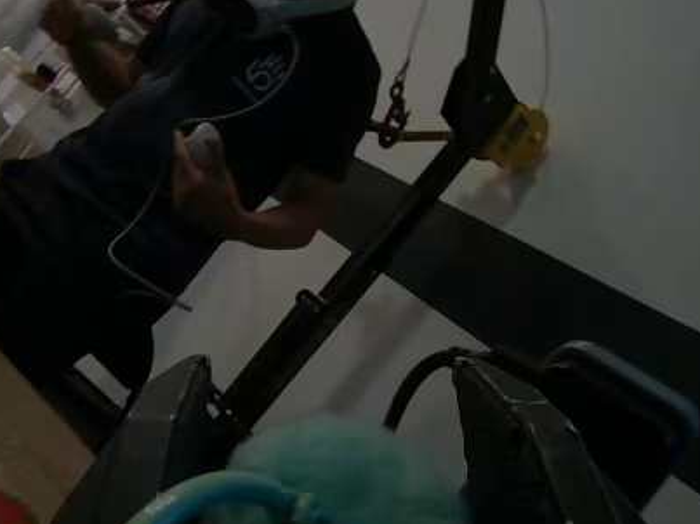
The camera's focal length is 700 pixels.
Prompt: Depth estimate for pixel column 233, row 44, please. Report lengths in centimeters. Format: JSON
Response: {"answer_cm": 108.4}

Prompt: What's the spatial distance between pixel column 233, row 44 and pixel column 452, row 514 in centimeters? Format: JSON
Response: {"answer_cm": 107.9}

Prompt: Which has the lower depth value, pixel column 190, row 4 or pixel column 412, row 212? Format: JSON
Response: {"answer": "pixel column 190, row 4"}

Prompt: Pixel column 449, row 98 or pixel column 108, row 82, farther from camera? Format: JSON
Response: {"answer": "pixel column 449, row 98"}

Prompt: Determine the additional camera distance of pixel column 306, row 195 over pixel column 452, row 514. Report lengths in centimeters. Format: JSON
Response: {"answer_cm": 109.5}

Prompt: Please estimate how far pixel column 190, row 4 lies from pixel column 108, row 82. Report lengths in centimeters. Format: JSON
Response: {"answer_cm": 18.6}

